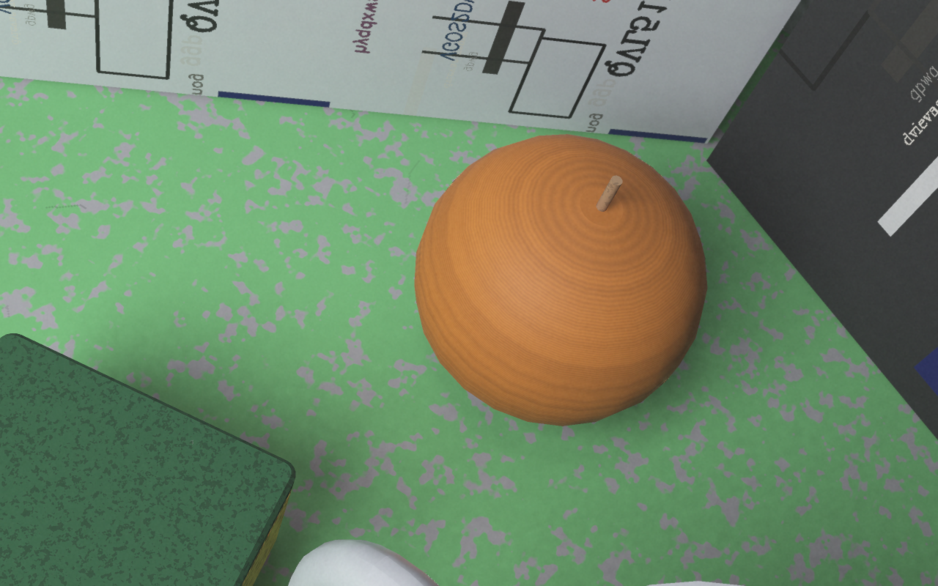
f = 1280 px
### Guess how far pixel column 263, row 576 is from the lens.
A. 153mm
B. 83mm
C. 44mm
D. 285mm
D.

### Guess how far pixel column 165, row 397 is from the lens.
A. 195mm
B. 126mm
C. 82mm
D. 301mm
D.

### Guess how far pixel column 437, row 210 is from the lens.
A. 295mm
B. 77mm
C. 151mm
A.

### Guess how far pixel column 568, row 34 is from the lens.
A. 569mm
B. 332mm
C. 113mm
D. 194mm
B.

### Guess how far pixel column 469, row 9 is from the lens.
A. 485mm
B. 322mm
B.

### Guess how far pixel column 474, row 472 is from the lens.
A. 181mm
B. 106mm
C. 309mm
C.

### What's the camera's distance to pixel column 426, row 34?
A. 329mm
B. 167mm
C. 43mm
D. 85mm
A.

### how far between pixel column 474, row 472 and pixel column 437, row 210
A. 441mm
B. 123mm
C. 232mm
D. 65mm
D.

